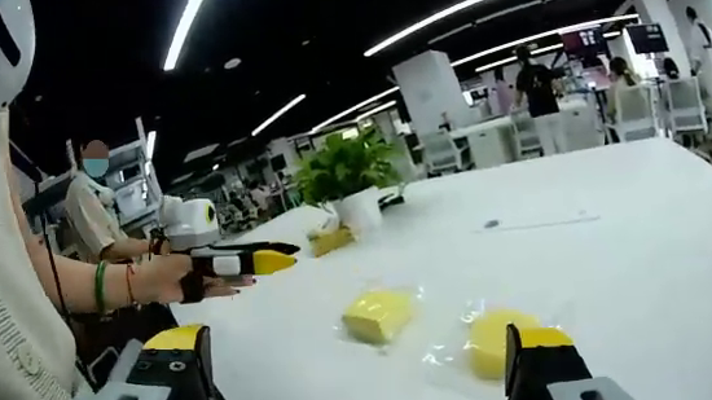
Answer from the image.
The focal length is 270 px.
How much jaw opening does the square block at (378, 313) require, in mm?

Around 98 mm

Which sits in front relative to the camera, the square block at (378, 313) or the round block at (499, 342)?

The round block

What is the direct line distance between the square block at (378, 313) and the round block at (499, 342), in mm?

Around 181 mm

